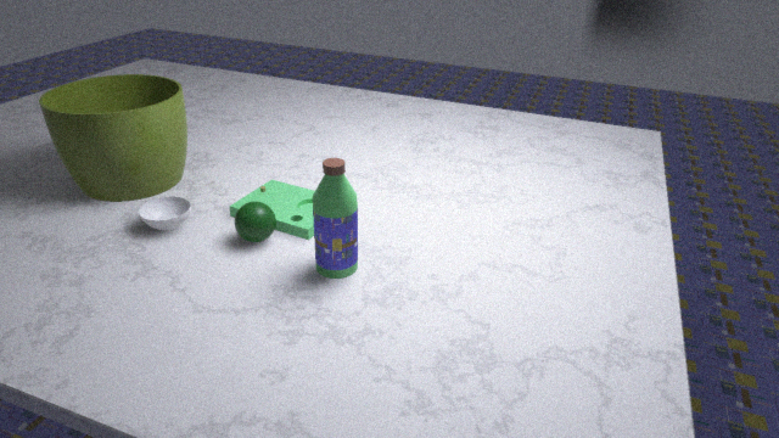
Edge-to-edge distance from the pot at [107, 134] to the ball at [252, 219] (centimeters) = 20.5
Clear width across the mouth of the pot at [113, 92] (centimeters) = 21.7
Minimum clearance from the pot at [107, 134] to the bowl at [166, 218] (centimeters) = 6.3
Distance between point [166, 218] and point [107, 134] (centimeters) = 16.1
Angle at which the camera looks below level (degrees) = 30
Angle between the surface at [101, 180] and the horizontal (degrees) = 77
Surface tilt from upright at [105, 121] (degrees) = 1
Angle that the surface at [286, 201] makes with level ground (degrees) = 0
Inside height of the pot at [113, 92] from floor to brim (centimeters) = 16.6
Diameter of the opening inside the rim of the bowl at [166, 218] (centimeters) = 7.8
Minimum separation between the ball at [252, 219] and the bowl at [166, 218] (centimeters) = 8.6
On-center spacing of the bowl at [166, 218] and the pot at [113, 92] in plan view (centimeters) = 20.5
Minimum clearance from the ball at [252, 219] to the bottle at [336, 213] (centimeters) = 8.7
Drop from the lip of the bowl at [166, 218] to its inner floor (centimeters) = 2.6
